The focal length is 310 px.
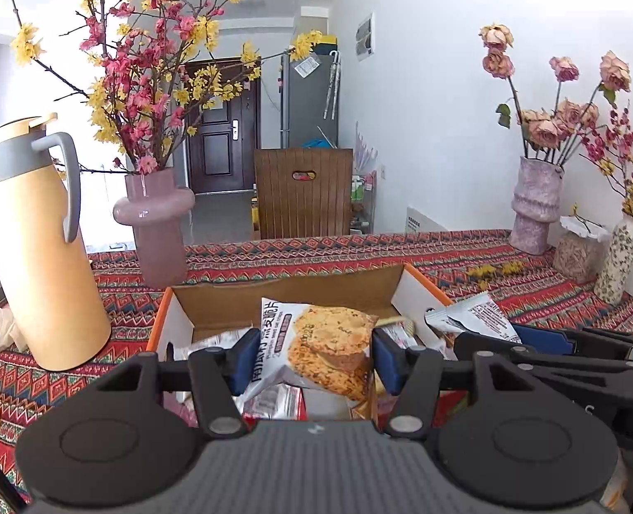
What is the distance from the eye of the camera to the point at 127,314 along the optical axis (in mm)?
409

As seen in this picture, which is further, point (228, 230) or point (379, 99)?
point (228, 230)

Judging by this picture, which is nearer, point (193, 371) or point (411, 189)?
point (193, 371)

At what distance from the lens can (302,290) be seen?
40.3 centimetres

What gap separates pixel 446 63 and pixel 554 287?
3.610 ft

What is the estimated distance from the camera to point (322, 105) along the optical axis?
2.808m

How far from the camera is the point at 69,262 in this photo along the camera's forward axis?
276 mm

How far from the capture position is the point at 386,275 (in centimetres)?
42.6

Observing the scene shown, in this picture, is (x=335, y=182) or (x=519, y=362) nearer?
(x=519, y=362)

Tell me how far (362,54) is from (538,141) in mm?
2024

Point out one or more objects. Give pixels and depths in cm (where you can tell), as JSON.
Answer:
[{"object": "speckled vase", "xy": [616, 260]}, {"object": "pink vase", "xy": [155, 223], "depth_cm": 44.6}, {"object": "jar", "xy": [576, 253], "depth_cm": 49.5}, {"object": "biscuit packet", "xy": [321, 348], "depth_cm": 12.6}, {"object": "yellow thermos jug", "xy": [39, 248]}, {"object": "open cardboard box", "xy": [279, 292]}]

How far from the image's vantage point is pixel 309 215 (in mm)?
1243

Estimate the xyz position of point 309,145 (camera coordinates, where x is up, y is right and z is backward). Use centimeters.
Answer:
(109.4, -6.5, -290.2)

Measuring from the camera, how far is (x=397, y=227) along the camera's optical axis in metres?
1.817

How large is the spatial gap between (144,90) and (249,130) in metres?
4.479

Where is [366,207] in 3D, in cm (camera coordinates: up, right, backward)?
(36.5, 36.3, -222.9)

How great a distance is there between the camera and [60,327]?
0.270 m

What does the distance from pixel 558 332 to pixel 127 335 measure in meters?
0.474
